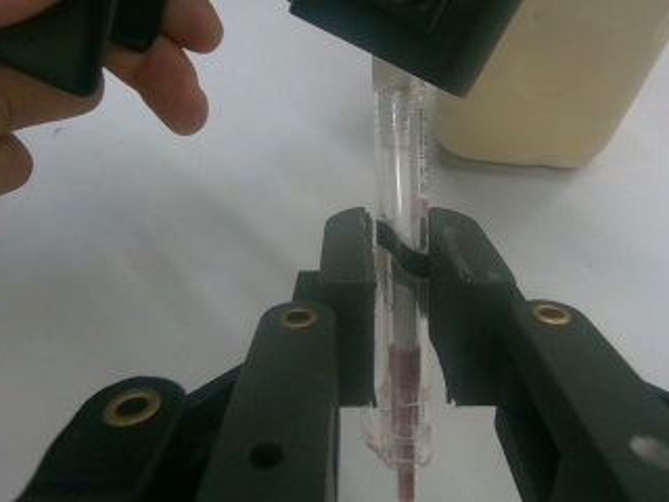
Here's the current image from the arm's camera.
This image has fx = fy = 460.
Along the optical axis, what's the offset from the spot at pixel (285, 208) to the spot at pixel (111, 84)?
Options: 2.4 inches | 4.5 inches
2.4 inches
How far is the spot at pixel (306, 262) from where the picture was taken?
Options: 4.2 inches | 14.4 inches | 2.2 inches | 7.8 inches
7.8 inches
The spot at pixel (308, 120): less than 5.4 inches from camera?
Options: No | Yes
No
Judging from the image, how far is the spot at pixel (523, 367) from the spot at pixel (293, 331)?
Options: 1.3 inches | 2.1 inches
1.3 inches
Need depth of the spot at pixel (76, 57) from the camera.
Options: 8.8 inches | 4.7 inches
4.7 inches
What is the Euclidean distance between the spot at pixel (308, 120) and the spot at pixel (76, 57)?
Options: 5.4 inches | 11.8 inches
5.4 inches
